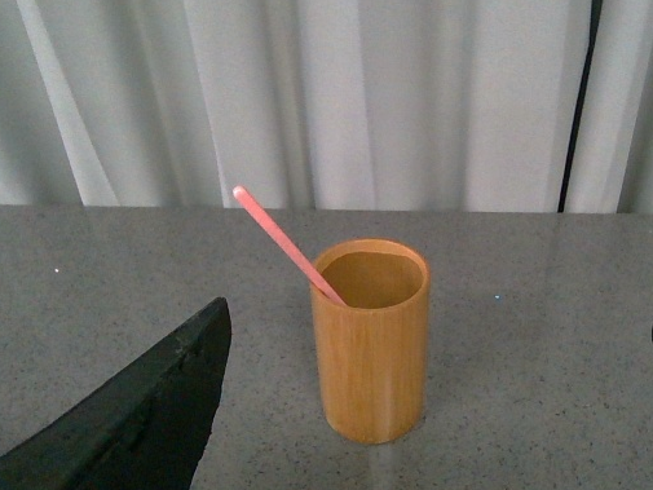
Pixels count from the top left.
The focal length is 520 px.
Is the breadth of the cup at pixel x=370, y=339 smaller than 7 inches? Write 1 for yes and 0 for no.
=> 1
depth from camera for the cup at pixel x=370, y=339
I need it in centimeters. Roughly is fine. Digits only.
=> 32
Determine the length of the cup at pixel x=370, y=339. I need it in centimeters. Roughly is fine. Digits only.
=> 15
